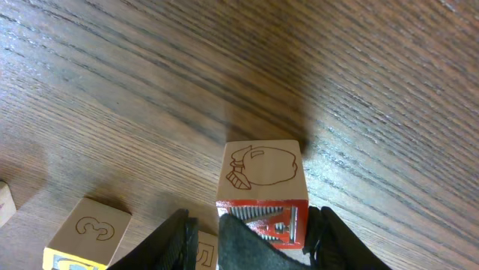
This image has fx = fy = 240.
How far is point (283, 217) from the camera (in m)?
0.08
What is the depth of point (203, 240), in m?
0.14
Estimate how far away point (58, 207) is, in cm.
14.5
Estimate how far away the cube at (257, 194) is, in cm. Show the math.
Actual size ~ 2.9 cm
Edge pixels: (217, 194), (307, 194)
Size in pixels = 307 - 217 = 90 px
Depth = focal length * actual size / size in pixels = 240 * 2.9 / 90 = 7.7 cm
